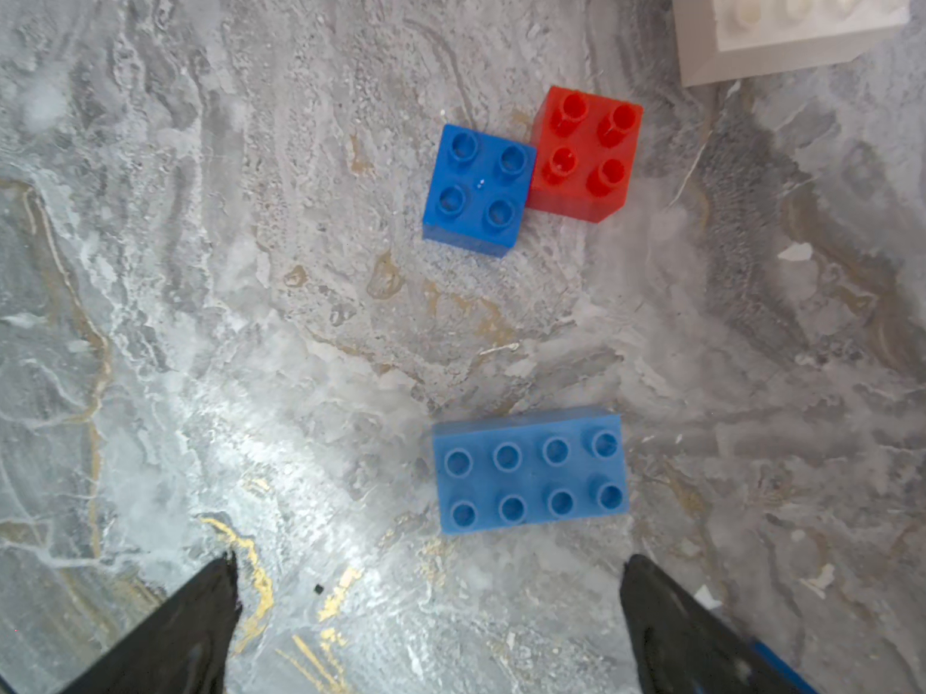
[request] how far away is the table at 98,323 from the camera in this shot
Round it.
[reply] Looking through the camera, the table is about 15 cm away.
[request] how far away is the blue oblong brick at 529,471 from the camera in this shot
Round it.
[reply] Looking through the camera, the blue oblong brick at 529,471 is about 13 cm away.
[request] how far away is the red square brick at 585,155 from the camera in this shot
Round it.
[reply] Looking through the camera, the red square brick at 585,155 is about 13 cm away.
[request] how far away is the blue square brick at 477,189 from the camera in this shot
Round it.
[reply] Looking through the camera, the blue square brick at 477,189 is about 13 cm away.
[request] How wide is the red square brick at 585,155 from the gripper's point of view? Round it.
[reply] The true width of the red square brick at 585,155 is 3 cm.
